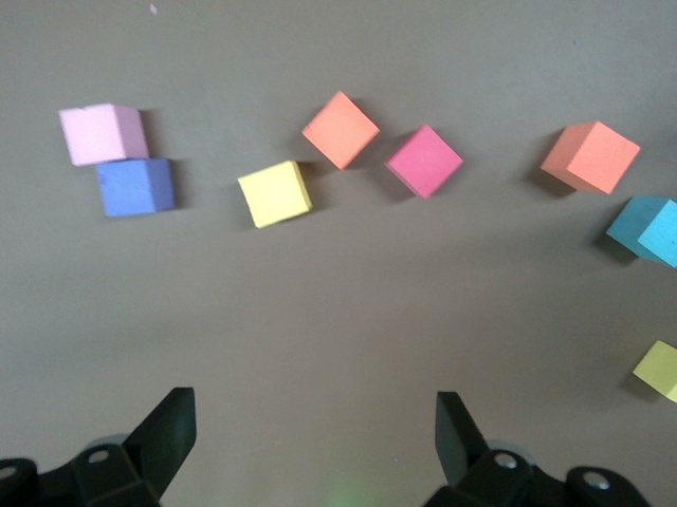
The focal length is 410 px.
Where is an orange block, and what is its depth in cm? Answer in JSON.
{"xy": [342, 129], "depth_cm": 45.4}
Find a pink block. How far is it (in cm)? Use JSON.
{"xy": [424, 161], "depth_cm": 45.9}
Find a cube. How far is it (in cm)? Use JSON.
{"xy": [590, 155], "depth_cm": 45.5}
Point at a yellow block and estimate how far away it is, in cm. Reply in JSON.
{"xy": [276, 194], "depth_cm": 47.0}
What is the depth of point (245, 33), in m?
0.486
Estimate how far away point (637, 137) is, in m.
0.510
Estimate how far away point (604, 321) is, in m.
0.565
